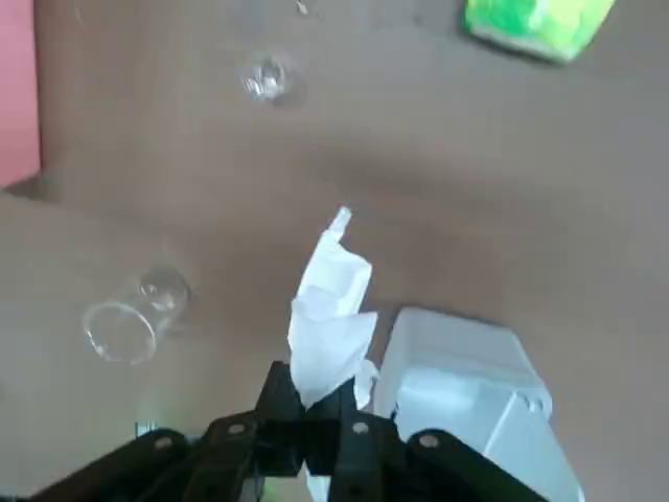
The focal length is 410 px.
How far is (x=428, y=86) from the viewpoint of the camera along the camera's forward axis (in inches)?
15.10

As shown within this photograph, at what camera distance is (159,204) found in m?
0.463

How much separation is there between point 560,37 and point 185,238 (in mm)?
417

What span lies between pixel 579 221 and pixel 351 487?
427 mm

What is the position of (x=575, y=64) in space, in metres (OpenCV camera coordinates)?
(0.215, -0.173, 0.363)

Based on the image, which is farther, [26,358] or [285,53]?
[26,358]

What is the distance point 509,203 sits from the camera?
41.9 cm

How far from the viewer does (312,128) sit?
1.348ft

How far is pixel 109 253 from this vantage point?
1.628ft

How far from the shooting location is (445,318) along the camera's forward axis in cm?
45.8

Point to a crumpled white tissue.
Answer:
(329,315)

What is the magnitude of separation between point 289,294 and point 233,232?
99mm

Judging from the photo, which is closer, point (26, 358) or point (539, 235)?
point (539, 235)

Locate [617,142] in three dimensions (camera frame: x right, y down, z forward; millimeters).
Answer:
(268, -108, 384)

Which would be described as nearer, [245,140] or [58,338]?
[245,140]

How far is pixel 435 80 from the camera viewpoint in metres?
0.381

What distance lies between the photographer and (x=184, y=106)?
0.416 meters

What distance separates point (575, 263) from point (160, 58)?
0.482 m
